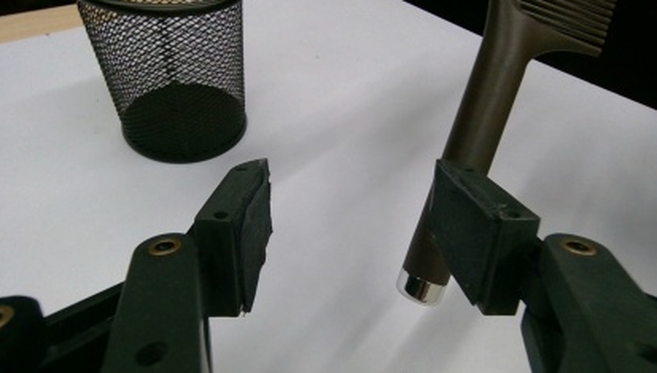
Q1. Give me the direct distance from the white table at pixel 334,91 to the comb at pixel 476,115.
1) 9.8 cm 2) 35.6 cm 3) 18.6 cm 4) 67.9 cm
A1. 3) 18.6 cm

Q2. Give me the direct distance from the surface at 272,69 to the surface at 80,289.
1) 15.8 cm 2) 22.5 cm
A2. 2) 22.5 cm

Q3. Give me the direct distance from the surface at 298,129 to the surface at 565,177.
1) 4.8 cm 2) 45.1 cm 3) 10.1 cm 4) 21.3 cm
A3. 4) 21.3 cm

Q4. Give me the direct distance from the surface at 600,104 to the surface at 279,21.
1) 151.2 cm 2) 35.3 cm 3) 73.1 cm
A4. 2) 35.3 cm

Q5. Tell me: the white table at pixel 334,91 or the comb at pixel 476,115, which is nearer the camera?
1) the white table 2) the comb
A5. 2) the comb

Q6. I'm checking: the surface at 565,177 further than 20 cm from the camera?
1) No 2) Yes
A6. 2) Yes

Q7. Tell me whether the surface at 272,69 is closer to the camera than the surface at 31,219.
1) No 2) Yes
A7. 1) No

Q8. Find out if the surface at 80,289 is farther than 10 cm from the camera
1) Yes 2) No
A8. 1) Yes

